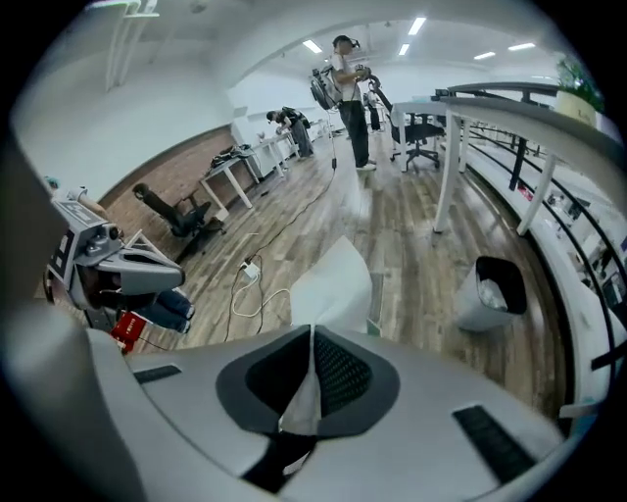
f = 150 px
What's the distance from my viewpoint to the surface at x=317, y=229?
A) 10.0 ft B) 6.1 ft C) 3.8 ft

C

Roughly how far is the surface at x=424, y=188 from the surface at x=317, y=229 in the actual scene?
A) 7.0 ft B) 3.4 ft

B

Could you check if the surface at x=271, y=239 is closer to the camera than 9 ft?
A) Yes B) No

A

